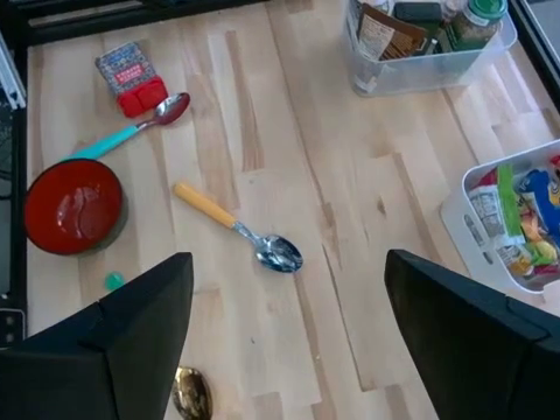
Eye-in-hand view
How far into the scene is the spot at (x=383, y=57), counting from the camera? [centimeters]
47.9
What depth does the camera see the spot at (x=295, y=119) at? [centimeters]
52.4
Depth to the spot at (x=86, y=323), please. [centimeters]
6.4
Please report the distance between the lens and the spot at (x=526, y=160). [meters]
0.423
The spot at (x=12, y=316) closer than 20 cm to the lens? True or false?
false
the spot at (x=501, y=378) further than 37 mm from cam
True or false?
true
